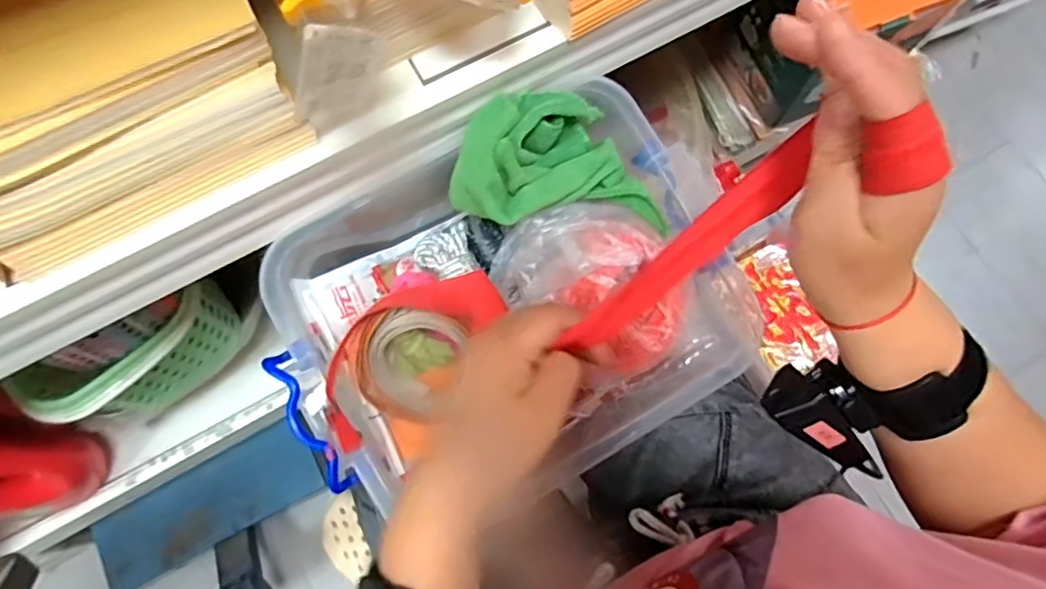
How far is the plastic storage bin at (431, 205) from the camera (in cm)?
44.2
